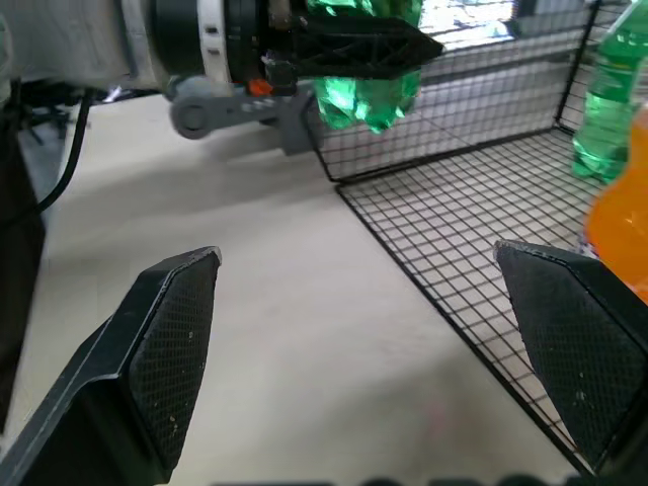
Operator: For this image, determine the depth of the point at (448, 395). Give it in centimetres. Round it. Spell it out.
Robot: Nineteen centimetres
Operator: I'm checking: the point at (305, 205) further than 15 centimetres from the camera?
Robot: Yes
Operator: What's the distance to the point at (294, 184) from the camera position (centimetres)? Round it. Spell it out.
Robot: Thirty-five centimetres
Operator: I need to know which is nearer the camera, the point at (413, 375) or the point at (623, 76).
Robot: The point at (413, 375)
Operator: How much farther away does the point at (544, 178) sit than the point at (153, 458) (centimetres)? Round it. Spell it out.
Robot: Twenty-seven centimetres
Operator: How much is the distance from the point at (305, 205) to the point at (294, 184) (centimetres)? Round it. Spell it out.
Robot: Three centimetres
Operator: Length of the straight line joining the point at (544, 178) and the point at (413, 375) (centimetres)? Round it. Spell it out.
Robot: Twenty-three centimetres
